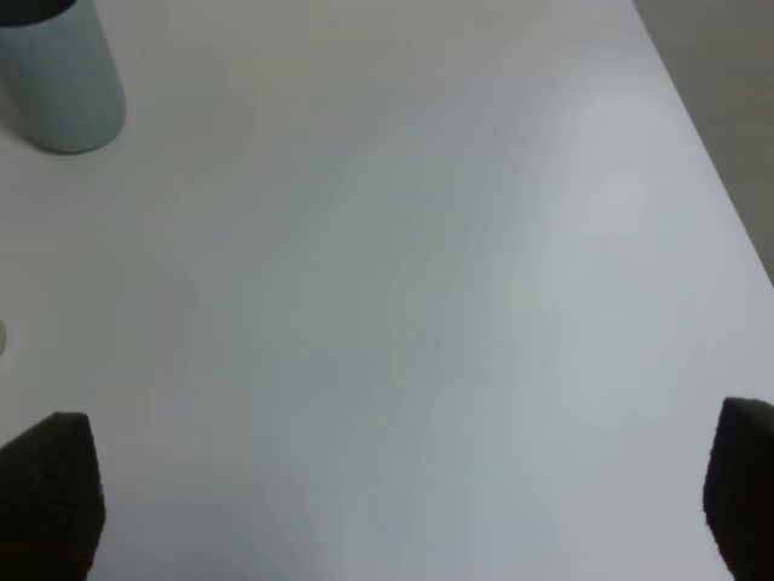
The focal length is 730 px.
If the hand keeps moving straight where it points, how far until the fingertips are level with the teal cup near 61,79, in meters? 0.357 m
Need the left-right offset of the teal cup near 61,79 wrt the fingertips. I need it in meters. left: 0.184 m
